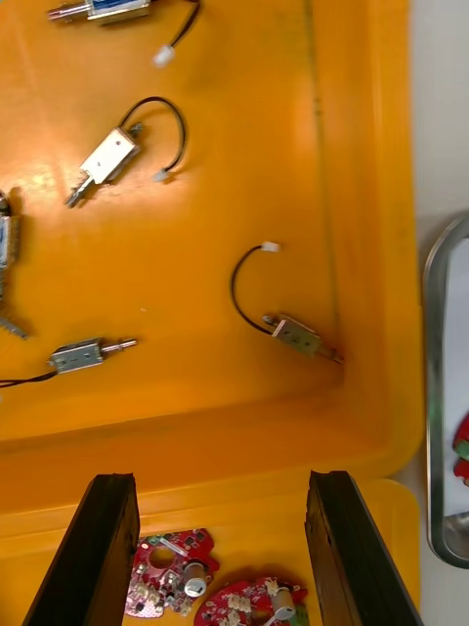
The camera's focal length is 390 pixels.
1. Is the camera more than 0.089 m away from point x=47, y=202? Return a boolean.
true
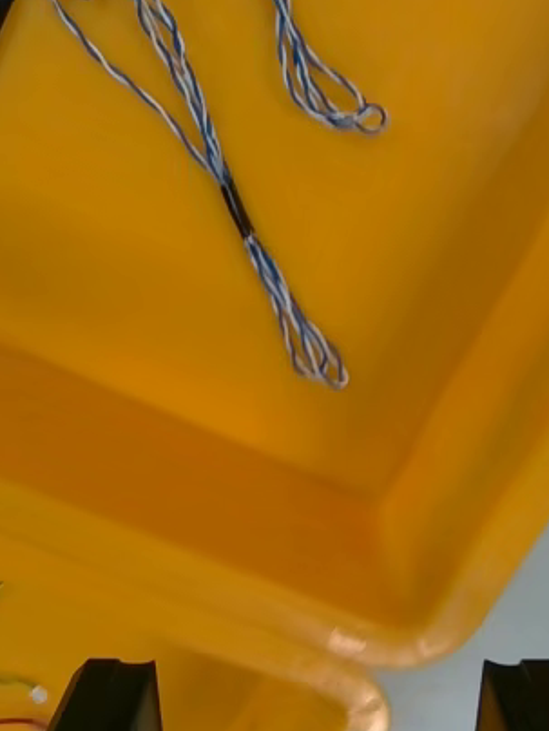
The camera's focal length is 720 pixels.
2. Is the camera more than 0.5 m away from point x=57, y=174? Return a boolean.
false
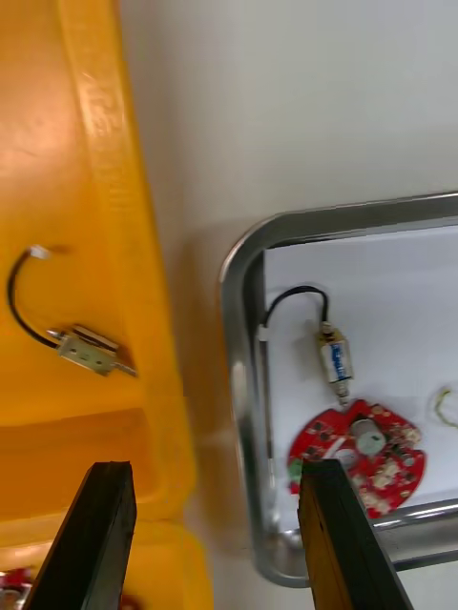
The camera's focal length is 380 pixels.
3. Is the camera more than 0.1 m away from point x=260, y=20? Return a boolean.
true
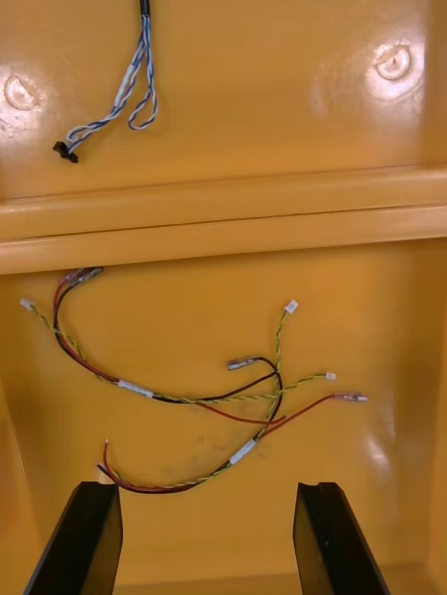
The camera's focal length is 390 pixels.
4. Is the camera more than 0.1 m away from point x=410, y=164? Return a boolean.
true
